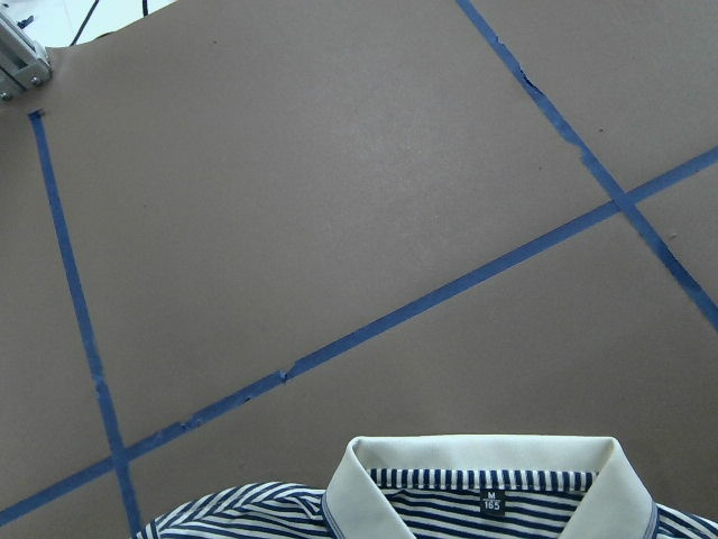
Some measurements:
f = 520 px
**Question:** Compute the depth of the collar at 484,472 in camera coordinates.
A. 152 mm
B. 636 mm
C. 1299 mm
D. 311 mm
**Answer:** D

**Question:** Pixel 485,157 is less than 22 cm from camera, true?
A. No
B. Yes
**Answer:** A

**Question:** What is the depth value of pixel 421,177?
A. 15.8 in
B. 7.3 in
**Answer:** A

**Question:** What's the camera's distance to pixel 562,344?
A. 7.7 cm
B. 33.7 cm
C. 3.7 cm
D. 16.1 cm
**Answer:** B

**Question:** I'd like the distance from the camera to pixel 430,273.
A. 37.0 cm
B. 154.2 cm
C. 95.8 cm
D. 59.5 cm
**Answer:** A

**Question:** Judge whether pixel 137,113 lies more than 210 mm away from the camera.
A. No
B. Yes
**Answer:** B

